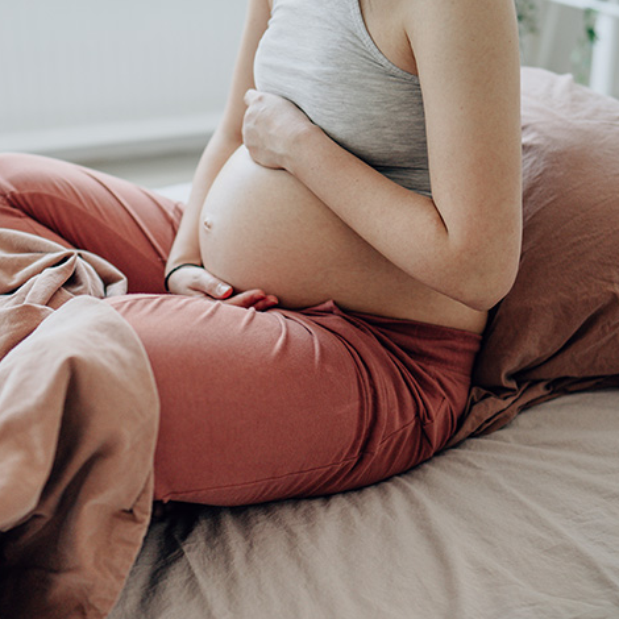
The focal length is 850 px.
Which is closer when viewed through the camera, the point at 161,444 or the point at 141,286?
the point at 161,444

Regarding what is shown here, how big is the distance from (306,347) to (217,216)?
0.88ft

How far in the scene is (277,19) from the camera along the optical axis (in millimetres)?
1007

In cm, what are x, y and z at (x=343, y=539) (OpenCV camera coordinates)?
(3, 21, 80)

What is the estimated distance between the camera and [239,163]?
1.04 meters

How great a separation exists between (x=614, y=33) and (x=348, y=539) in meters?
2.08

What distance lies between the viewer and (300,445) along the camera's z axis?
0.79 metres

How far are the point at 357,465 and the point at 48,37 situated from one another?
2.01 meters

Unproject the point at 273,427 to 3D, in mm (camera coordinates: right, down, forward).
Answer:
(-33, 106, 772)

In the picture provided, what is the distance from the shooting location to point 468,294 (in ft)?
2.71

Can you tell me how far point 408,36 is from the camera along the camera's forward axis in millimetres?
802

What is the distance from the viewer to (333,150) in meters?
0.89

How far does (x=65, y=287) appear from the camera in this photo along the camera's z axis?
895mm

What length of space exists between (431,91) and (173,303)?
31cm

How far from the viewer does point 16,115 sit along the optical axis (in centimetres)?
251

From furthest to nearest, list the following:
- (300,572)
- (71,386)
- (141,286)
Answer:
(141,286) > (300,572) > (71,386)

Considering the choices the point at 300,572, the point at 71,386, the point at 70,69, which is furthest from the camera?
the point at 70,69

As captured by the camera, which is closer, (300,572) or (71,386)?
(71,386)

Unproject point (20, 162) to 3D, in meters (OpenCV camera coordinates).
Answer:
(-0.40, -0.20, 1.14)

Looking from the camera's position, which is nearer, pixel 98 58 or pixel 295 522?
pixel 295 522

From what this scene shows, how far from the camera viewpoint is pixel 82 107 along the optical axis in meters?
2.59

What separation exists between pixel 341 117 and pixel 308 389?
300 mm

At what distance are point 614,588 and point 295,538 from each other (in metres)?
0.28
